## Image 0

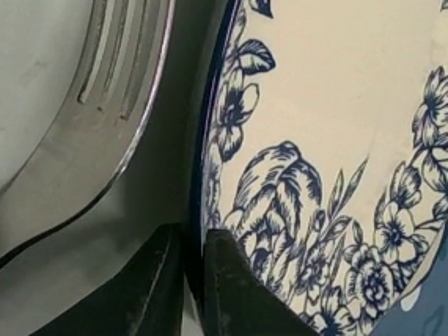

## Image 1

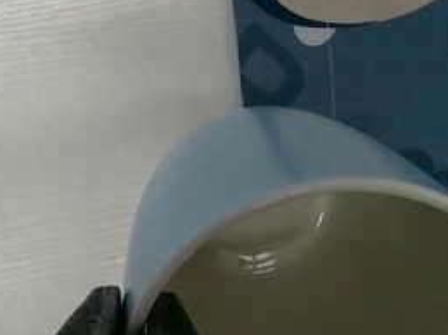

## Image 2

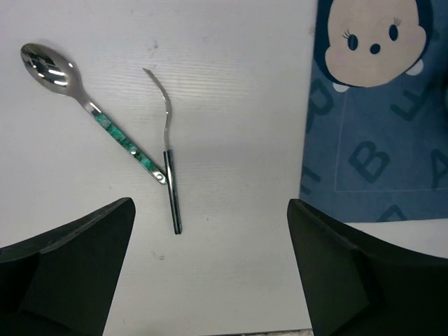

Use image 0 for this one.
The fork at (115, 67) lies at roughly 11.7 cm from the camera.
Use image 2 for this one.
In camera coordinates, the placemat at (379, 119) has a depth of 36.3 cm.
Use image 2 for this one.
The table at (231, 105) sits 34.2 cm from the camera.
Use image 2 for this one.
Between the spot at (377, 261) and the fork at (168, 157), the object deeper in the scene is the fork at (168, 157).
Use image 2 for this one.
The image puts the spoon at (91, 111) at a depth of 32.1 cm.
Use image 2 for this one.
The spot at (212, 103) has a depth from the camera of 33.9 cm.
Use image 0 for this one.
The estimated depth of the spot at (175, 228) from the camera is 14.1 cm.
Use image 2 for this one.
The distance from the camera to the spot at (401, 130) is 36.9 cm.
